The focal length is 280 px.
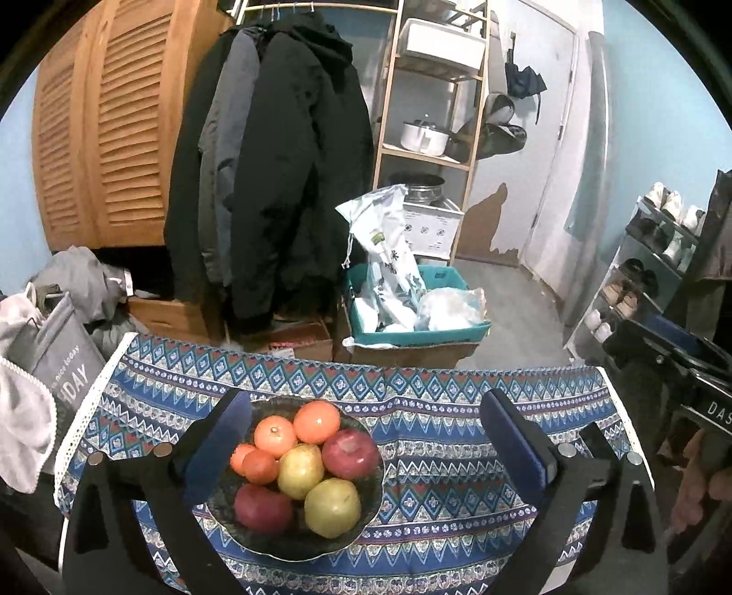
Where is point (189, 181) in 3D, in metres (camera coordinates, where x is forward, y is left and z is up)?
(0.484, 0.383, 0.280)

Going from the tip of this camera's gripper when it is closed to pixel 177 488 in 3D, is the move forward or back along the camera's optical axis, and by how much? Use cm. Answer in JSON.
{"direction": "back", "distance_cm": 7.8}

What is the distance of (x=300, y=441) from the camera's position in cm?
35.1

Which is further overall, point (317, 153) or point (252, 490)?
point (317, 153)

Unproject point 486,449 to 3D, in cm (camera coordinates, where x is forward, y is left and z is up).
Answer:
(39.8, -20.6, -23.6)

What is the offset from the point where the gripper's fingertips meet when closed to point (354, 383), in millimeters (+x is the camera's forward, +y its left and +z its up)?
(339, 16, -93)

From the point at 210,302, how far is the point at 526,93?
5.959 ft

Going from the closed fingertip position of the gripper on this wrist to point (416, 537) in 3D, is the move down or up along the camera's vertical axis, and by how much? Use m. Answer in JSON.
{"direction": "down", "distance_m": 0.249}

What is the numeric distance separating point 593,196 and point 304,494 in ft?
6.014

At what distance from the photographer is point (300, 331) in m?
0.876

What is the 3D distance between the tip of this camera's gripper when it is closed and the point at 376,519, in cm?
29.6

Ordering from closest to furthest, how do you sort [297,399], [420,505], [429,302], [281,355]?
[420,505] < [297,399] < [429,302] < [281,355]

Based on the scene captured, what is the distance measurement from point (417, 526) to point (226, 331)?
0.897 meters

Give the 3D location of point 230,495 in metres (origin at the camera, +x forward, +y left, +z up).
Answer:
(0.288, 0.182, -0.255)

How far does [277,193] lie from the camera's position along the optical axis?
505mm

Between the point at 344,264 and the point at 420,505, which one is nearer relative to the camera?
the point at 420,505

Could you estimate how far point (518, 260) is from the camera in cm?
185.1

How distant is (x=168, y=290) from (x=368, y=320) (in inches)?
27.09

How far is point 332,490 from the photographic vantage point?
0.272 m

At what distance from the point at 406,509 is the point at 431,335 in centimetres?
41.0

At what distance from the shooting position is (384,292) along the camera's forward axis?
0.676 meters

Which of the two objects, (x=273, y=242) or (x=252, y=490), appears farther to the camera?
(x=273, y=242)

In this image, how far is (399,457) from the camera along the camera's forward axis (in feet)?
1.160

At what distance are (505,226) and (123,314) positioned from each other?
212.4 cm

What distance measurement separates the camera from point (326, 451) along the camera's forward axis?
0.313 m

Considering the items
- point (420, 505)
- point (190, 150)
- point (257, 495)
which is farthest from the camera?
point (190, 150)

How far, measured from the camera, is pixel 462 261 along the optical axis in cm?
178.4
